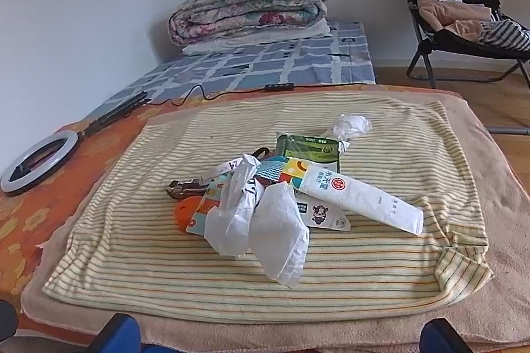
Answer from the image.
For my lab report, what is the width of the crumpled white bag? No need to be exact. -> Approximately 56 mm.
Depth estimate for the crumpled white bag, please. No need to be exact. -> Approximately 306 mm.
How long is the crumpled white bag, measured along its longest visible side? No need to be exact. -> Approximately 86 mm.
